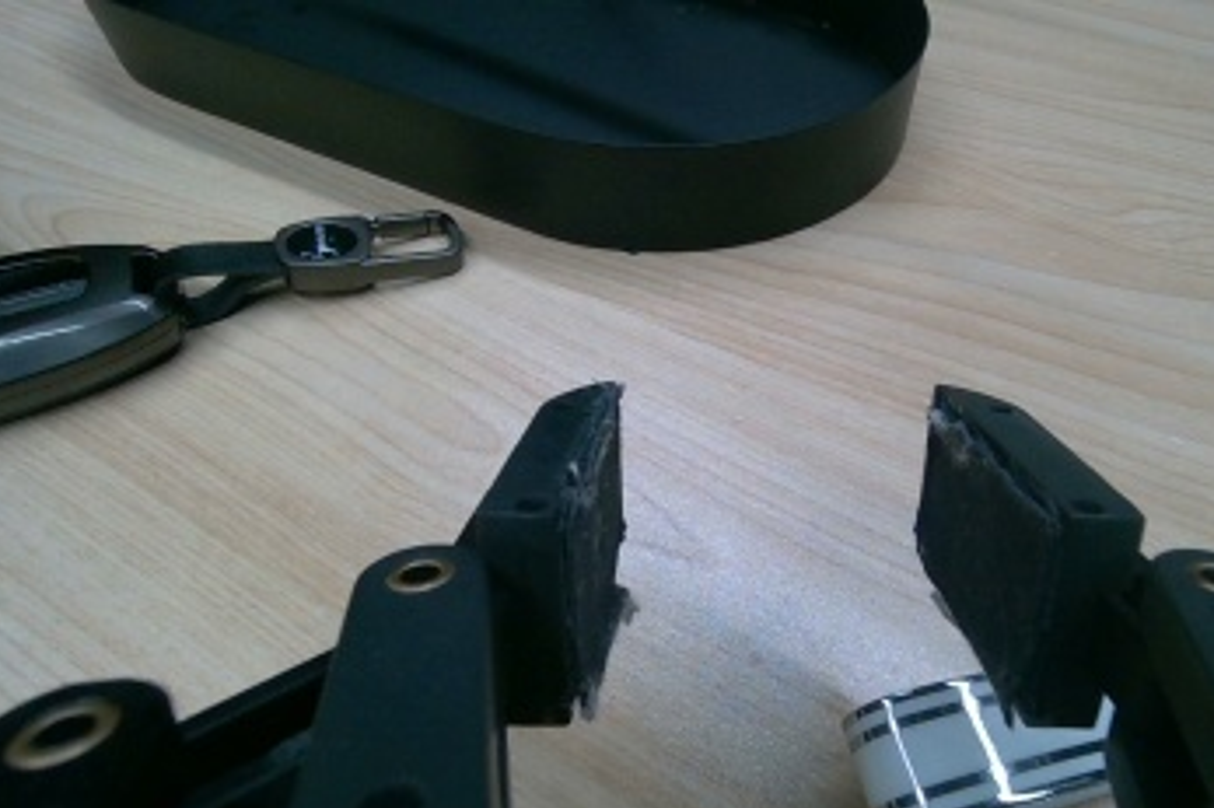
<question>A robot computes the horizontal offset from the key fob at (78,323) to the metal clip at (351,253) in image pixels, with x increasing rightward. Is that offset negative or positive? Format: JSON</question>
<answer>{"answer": "positive"}</answer>
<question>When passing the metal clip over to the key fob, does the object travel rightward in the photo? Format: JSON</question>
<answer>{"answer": "no"}</answer>
